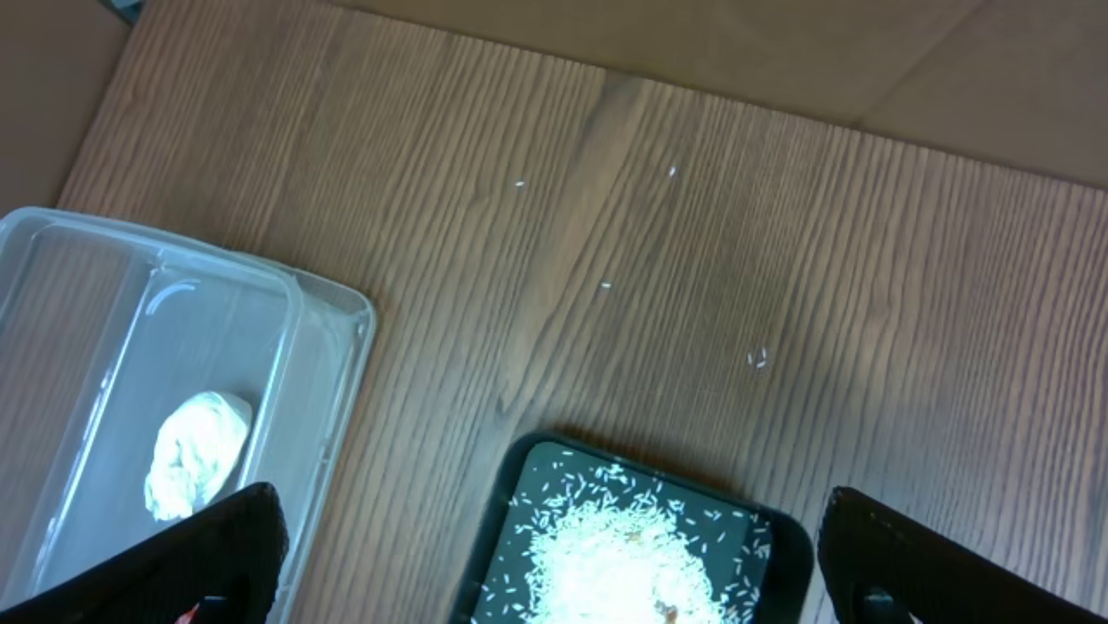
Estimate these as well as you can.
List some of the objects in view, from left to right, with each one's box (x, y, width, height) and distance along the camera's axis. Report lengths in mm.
clear plastic container: [0, 208, 376, 414]; 400 mm
white crumpled tissue: [144, 392, 109, 128]; 352 mm
black tray: [450, 432, 364, 192]; 355 mm

